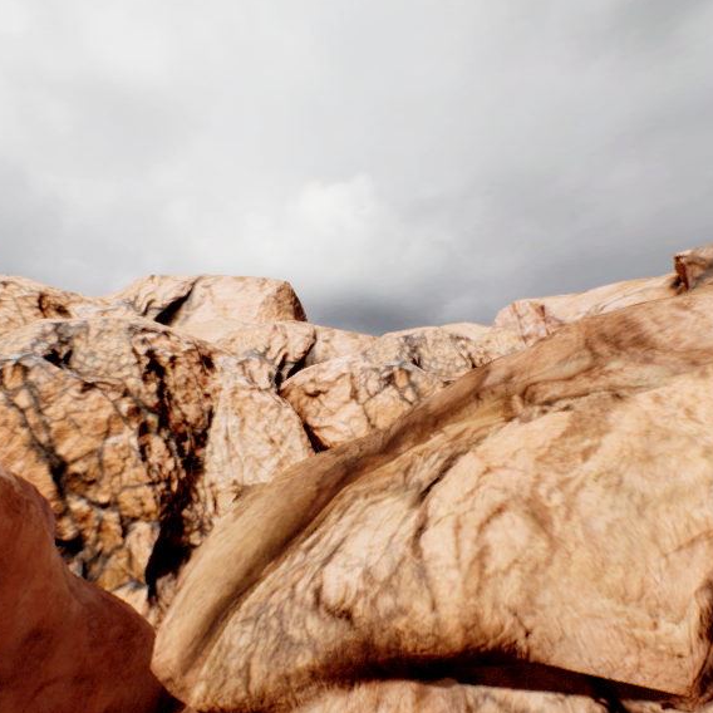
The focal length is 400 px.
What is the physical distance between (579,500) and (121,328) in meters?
31.2

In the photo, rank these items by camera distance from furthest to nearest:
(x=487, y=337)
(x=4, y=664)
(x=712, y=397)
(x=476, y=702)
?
(x=487, y=337) > (x=4, y=664) > (x=712, y=397) > (x=476, y=702)

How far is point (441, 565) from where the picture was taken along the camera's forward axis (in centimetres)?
387

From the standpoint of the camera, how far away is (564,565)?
353cm

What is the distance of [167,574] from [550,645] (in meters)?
27.6

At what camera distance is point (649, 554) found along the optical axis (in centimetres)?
355

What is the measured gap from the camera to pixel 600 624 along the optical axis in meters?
3.36

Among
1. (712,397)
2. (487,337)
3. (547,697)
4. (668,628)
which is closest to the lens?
(668,628)

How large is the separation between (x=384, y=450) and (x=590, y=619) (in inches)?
227

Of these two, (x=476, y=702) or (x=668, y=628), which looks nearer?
(x=668, y=628)

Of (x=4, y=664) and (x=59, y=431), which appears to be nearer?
(x=4, y=664)

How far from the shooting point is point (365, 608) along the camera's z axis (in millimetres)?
4355

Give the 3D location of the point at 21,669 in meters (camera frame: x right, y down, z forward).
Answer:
(-5.38, 5.05, 6.57)

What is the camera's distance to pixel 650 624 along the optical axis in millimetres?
3365

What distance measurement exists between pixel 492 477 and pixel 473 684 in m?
2.11

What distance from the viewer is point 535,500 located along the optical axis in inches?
150

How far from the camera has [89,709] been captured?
7.61m

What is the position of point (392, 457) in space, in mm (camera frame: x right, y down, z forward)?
(753, 2118, 8367)

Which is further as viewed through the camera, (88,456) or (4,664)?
(88,456)

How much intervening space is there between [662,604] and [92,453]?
2790 cm

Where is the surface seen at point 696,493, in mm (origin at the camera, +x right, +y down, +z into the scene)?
(3205, 1301, 3726)

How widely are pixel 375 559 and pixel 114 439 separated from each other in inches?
1004

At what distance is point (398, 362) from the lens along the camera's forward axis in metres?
38.5
